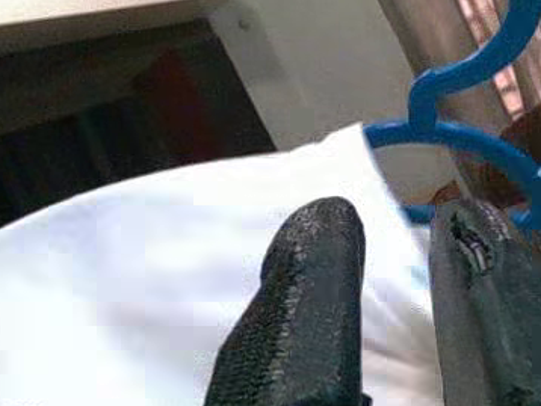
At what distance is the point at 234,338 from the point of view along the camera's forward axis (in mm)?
70

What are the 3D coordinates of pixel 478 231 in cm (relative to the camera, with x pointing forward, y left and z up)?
(7.7, -2.7, -0.4)

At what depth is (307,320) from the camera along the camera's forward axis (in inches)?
2.58

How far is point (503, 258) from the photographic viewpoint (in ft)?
0.23

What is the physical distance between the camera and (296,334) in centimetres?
6.4

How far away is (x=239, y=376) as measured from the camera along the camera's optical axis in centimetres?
6.3

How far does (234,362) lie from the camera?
0.215 ft

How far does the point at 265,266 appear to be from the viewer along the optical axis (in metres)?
0.08

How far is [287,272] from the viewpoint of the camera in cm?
7.3

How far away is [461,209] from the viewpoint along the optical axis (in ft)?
0.28
